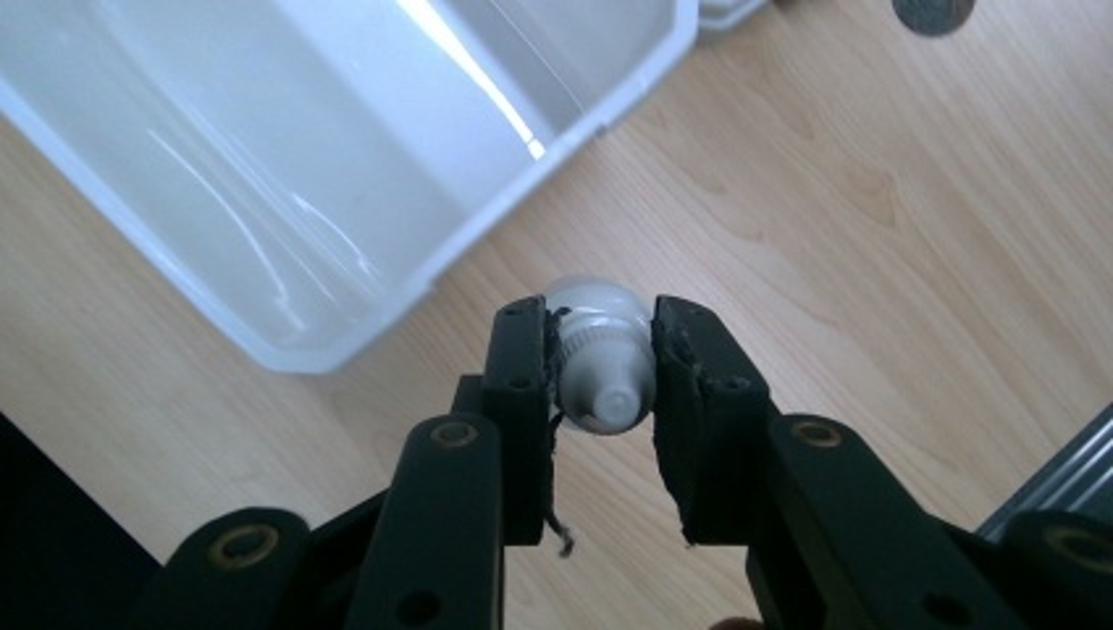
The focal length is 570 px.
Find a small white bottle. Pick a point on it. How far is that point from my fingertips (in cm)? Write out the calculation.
Where the fingertips would meet: pixel (600, 347), depth ≈ 11.2 cm
Small white bottle: pixel (605, 376), depth ≈ 9.4 cm
Ahead = object depth - fingertip depth = 9.4 - 11.2 = -1.8 cm
Right of the fingertips ≈ -0.1 cm
Down from the fingertips ≈ 0.4 cm
Total distance = sqrt(ahead^2 + right^2 + down^2) = sqrt((-1.8)^2 + (-0.1)^2 + 0.4^2) = 1.8 cm
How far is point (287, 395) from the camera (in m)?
0.29
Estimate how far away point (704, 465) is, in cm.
7.9
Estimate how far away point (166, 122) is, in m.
0.28
